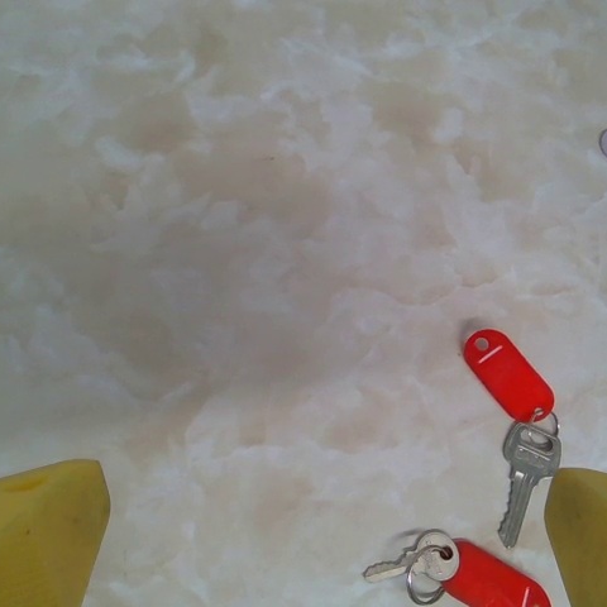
> Should the gripper move down or up in the image to stay away from the red key at pixel [486, 582]?
up
> To place the red tag at pixel [493, 359] at the horizontal centre of the image, should we move it left or right?
left
> Toward the red key at pixel [486, 582], does the red tag at pixel [493, 359] need to move up or down in the image?
down
> Hey, can you tell me whether the gripper is to the left of the red key at pixel [486, 582]?
yes
